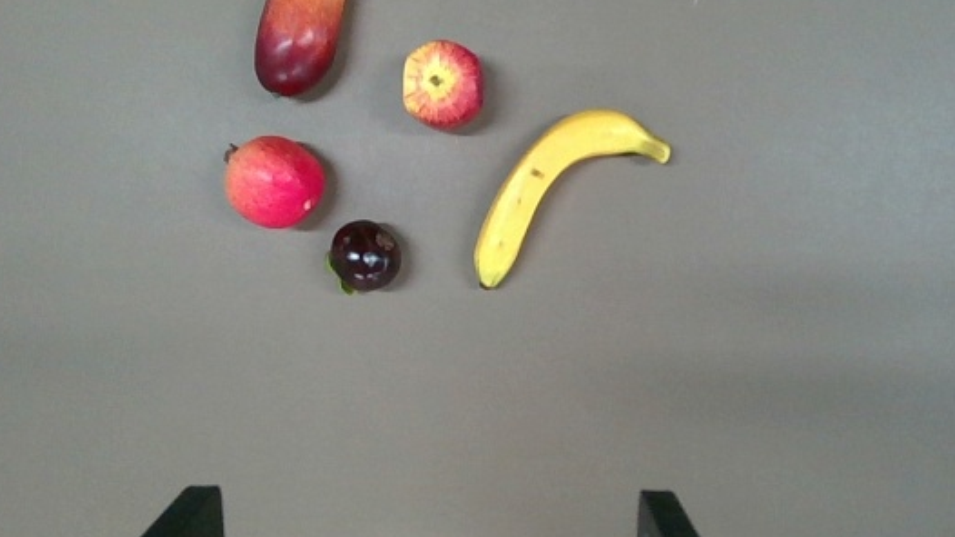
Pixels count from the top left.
Q1. Which way should a wrist camera swing, left or right, to re-center its view from the banana to the apple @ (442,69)?
A1. Left

Q2. Starting at the apple in the picture, which direction, left or right, leads horizontally to the banana?
A2. Right

